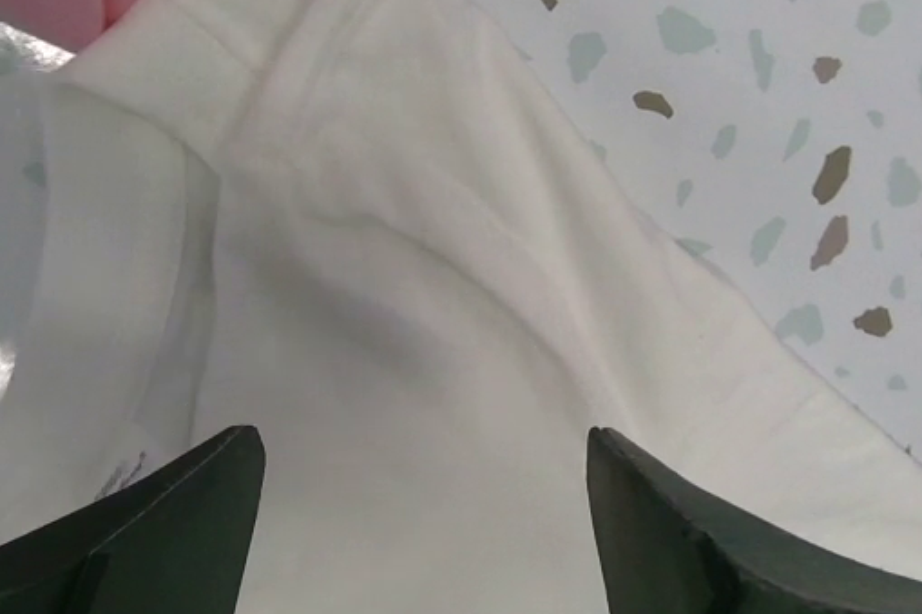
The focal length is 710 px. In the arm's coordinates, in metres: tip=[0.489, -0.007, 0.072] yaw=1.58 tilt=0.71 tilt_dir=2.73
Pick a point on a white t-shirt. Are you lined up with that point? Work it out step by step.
White t-shirt: pixel (446, 299)
Where the gripper would land, going straight down: (369, 379)
Error right in the image: about 0.022 m
Error up in the image: about 0.021 m
Image right, in the arm's axes = (cos(yaw), sin(yaw)) = (cos(1.58), sin(1.58)) = (-0.009, 1.000)
Image up, in the arm's axes = (-sin(yaw), cos(yaw)) = (-1.000, -0.009)
Move = error right * image right + error up * image up = 0.022 * (-0.009, 1.000) + 0.021 * (-1.000, -0.009) = (-0.021, 0.022) m
New position = tip + move = (0.489, -0.007) + (-0.021, 0.022) = (0.468, 0.015) m
Length of the move = sqrt((-0.021)^2 + 0.022^2) = 0.030 m
Lined up (within 0.02 m)? 0.030 >= 0.02, so no
